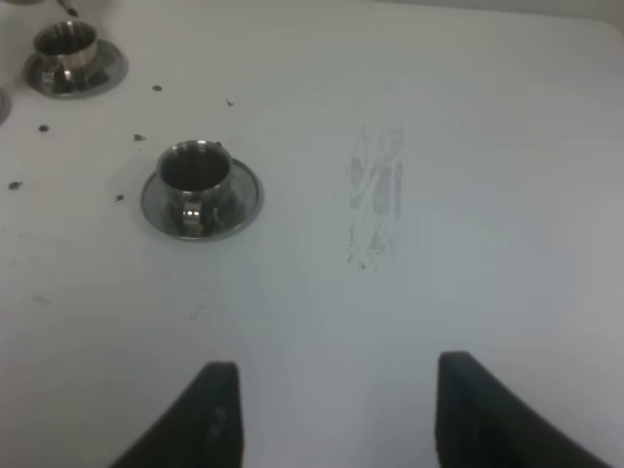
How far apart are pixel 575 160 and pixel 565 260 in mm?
116

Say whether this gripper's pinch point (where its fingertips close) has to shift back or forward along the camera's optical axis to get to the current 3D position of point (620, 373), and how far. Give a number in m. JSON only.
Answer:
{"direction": "back", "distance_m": 0.018}

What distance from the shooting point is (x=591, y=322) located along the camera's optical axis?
16.05 inches

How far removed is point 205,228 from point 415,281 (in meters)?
0.161

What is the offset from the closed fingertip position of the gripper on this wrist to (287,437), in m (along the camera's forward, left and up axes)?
(0.232, 0.018, -0.088)

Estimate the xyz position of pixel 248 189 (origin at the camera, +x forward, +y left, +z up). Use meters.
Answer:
(0.473, 0.050, 0.039)

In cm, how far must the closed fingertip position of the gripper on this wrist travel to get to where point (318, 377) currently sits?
26.3

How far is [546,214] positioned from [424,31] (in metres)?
0.270

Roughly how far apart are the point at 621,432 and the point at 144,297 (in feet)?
1.180

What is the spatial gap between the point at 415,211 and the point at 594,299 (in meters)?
0.143

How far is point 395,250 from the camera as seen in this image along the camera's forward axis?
1.460 feet

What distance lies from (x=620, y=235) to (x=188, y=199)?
331 millimetres

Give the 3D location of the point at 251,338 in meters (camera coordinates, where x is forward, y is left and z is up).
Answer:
(0.394, 0.040, -0.068)

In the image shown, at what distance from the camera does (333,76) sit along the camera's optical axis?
0.584 m

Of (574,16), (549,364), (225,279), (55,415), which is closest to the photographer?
(55,415)

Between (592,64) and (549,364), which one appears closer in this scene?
(549,364)

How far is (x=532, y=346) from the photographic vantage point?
39.4 cm

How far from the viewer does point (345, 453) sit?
1.137ft

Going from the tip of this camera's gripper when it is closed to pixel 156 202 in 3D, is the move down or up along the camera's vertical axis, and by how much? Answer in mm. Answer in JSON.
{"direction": "up", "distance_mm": 58}

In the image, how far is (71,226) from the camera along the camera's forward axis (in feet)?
1.487

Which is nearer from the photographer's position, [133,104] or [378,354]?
[378,354]

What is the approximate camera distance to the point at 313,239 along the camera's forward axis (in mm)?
450

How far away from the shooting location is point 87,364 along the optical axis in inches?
14.95

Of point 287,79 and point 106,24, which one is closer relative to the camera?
point 287,79

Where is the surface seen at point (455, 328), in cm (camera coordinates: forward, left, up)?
(40.2, -9.9, -6.1)

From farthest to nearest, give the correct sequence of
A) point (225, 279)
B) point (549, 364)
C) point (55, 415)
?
point (225, 279) → point (549, 364) → point (55, 415)

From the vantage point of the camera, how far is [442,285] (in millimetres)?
425
